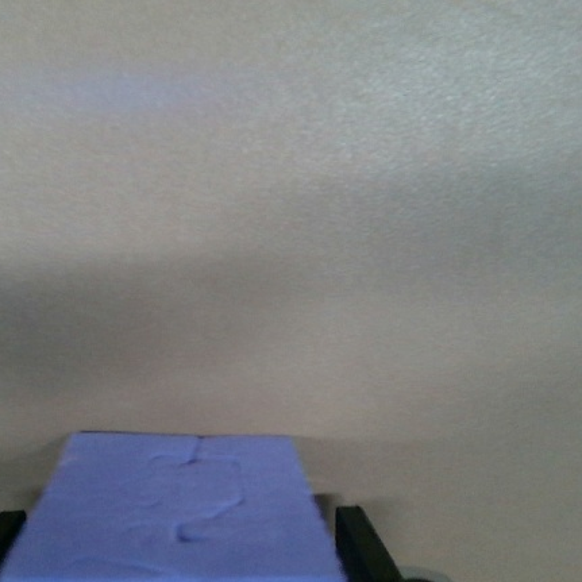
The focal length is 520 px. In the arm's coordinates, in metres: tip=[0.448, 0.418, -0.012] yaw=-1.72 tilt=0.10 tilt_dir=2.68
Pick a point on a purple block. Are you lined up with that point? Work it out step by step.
Purple block: at (176, 532)
Spot straight below the gripper: (185, 515)
Offset right in the image ≈ 0.003 m
Offset up in the image ≈ 0.027 m (as if seen from straight overhead; perspective puts the point's pixel below the landing spot)
Image right, in the arm's axes = (cos(yaw), sin(yaw)) = (cos(-1.72), sin(-1.72)) = (-0.149, -0.989)
Image up, in the arm's axes = (-sin(yaw), cos(yaw)) = (0.989, -0.149)
Move = offset right × image right + offset up × image up = 0.003 × (-0.149, -0.989) + 0.027 × (0.989, -0.149) = (0.026, -0.007) m
Goal = tip + move = (0.448, 0.418) + (0.026, -0.007) = (0.474, 0.411) m
Distance to move = √(0.026² + (-0.007)²) = 0.027 m
Lined up (within 0.02 m)? 0.027 ≥ 0.02, so no
